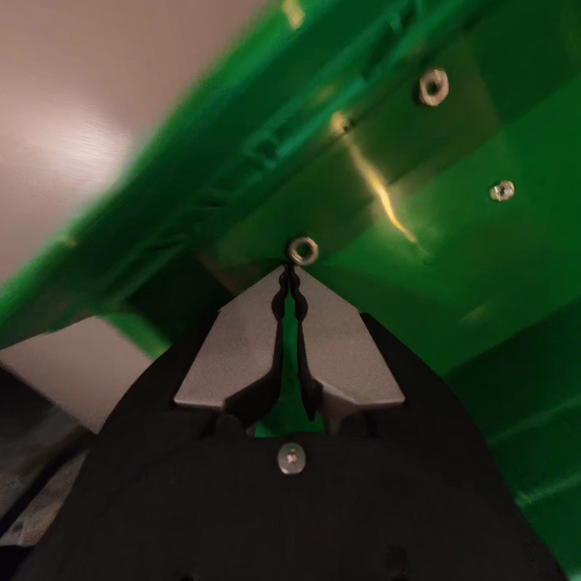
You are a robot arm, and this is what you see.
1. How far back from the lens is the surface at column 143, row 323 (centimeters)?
Around 11.5 cm.
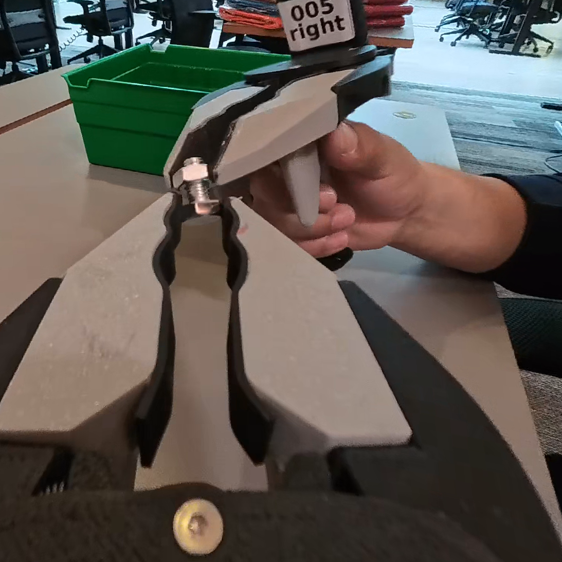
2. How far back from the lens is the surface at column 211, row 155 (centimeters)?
Around 15.7 cm.
